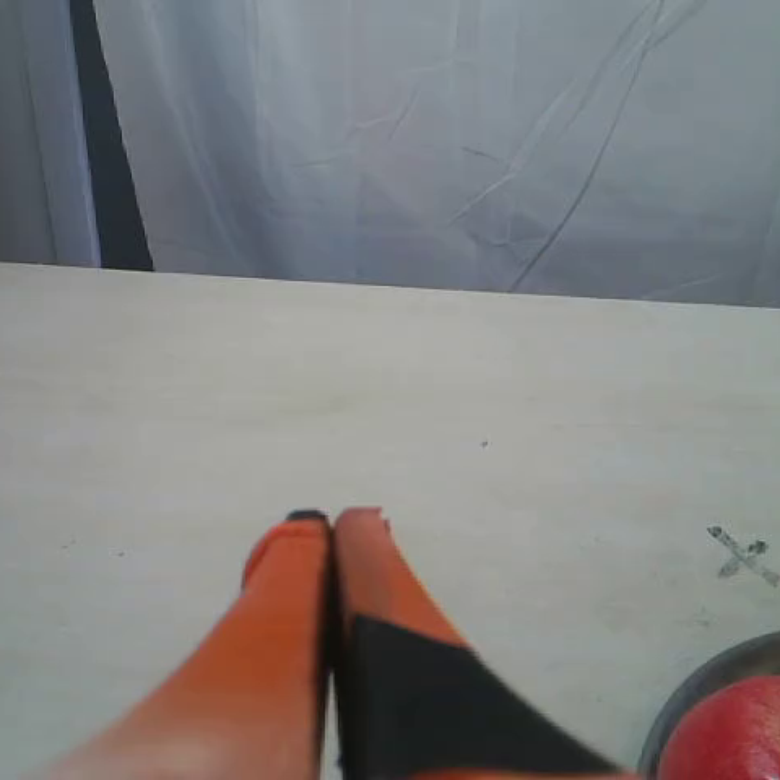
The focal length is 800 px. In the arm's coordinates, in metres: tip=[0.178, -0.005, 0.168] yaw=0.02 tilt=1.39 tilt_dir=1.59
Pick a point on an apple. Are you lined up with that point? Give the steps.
Apple: at (761, 736)
Spot straight below the gripper: below the image
Offset right in the image ≈ 0.146 m
Offset up in the image ≈ 0.074 m
Image right, in the arm's axes = (cos(yaw), sin(yaw)) = (cos(0.02), sin(0.02)) = (1.000, 0.020)
Image up, in the arm's axes = (-sin(yaw), cos(yaw)) = (-0.020, 1.000)
Move = offset right · image right + offset up · image up = 0.146 · (1.000, 0.020) + 0.074 · (-0.020, 1.000) = (0.145, 0.077) m
New position = tip + move = (0.178, -0.005) + (0.145, 0.077) = (0.323, 0.072) m
Length of the move = √(0.145² + 0.077²) = 0.164 m
Lined up (within 0.02 m)? 0.164 ≥ 0.02, so no
